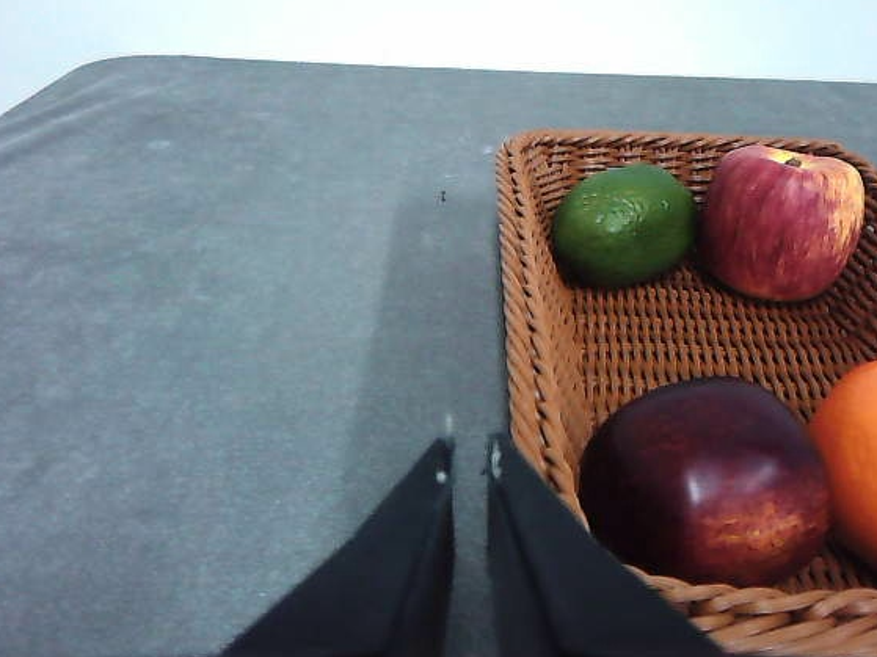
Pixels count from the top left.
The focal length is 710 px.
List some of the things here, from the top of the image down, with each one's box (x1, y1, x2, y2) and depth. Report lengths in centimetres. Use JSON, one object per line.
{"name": "red apple", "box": [698, 144, 864, 301], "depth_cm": 31.9}
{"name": "red apple", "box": [579, 378, 828, 586], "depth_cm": 18.8}

